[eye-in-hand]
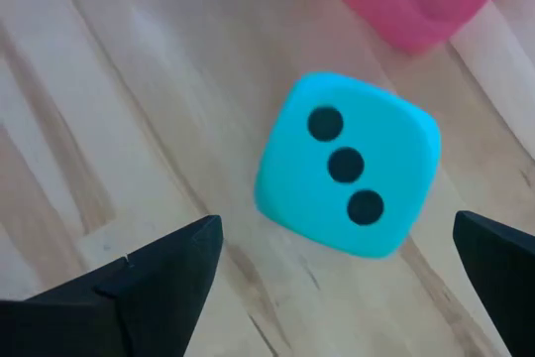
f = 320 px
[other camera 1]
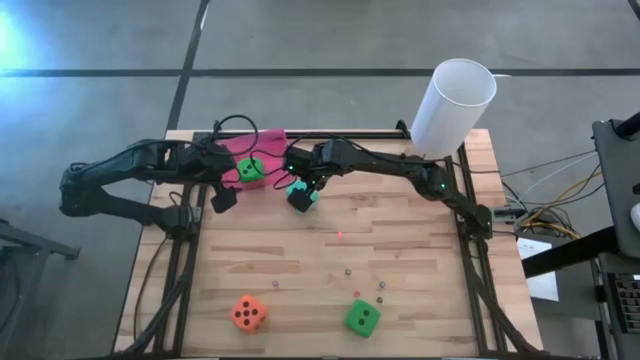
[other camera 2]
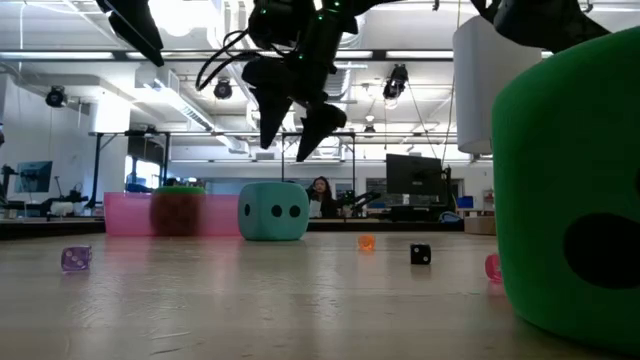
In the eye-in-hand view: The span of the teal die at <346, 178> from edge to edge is 0.079 metres.
